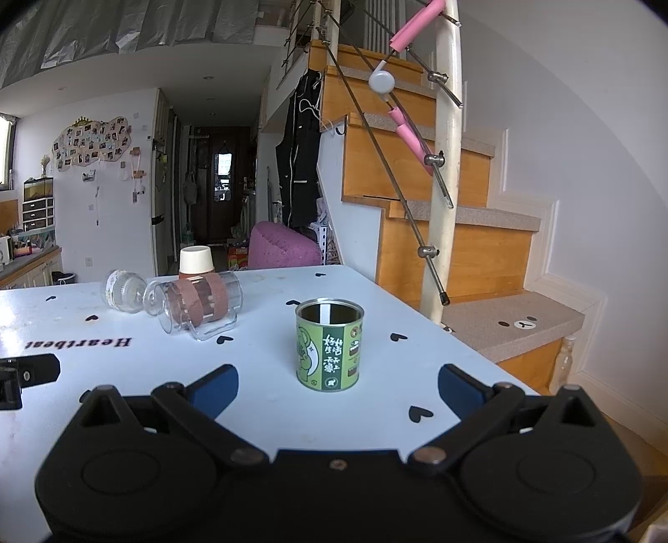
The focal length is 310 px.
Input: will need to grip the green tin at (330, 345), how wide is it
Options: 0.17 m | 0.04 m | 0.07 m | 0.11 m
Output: 0.07 m
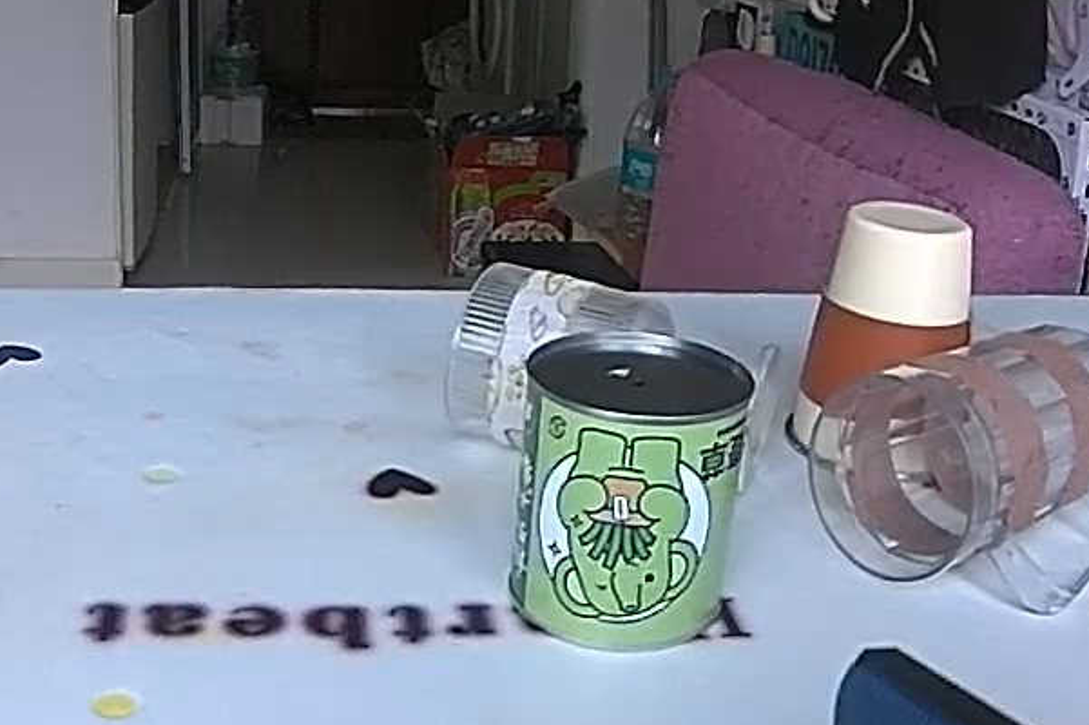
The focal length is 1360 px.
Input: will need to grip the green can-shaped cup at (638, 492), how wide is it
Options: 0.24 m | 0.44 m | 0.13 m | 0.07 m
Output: 0.07 m
